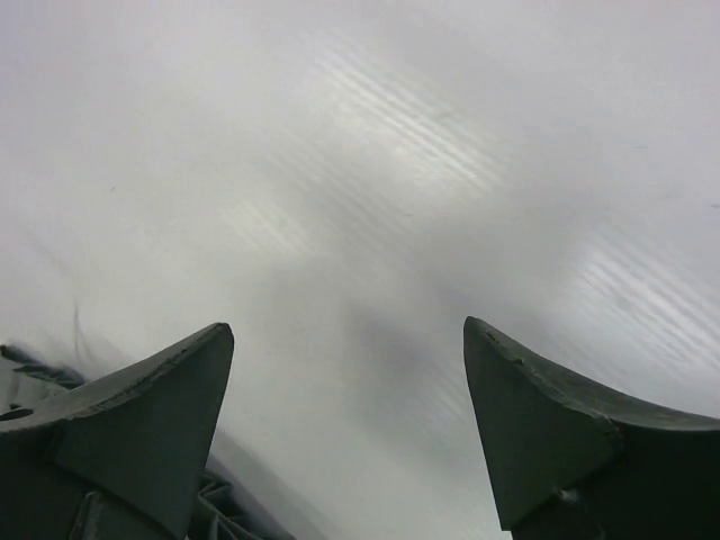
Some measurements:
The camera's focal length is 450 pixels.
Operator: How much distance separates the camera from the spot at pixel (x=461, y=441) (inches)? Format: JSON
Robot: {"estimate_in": 8.5}
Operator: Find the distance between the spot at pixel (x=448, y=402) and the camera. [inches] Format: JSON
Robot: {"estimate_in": 8.5}
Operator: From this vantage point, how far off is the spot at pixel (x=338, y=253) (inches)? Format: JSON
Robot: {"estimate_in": 8.8}
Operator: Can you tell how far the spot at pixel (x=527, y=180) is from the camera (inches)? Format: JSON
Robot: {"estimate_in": 7.4}
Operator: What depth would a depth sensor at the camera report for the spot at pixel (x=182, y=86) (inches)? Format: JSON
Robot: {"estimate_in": 9.6}
